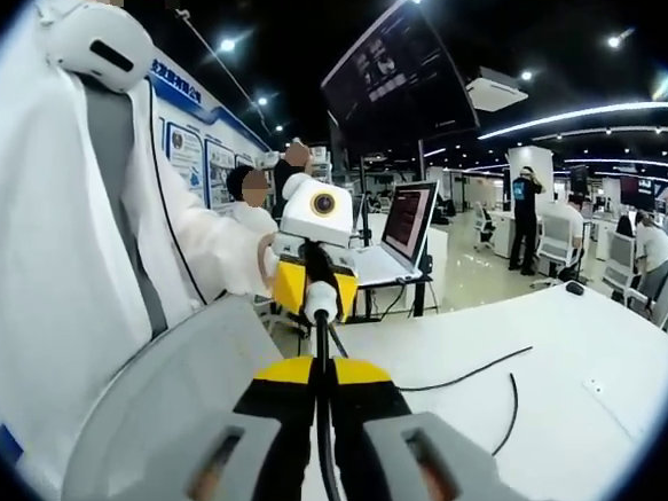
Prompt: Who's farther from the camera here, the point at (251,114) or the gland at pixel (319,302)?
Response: the point at (251,114)

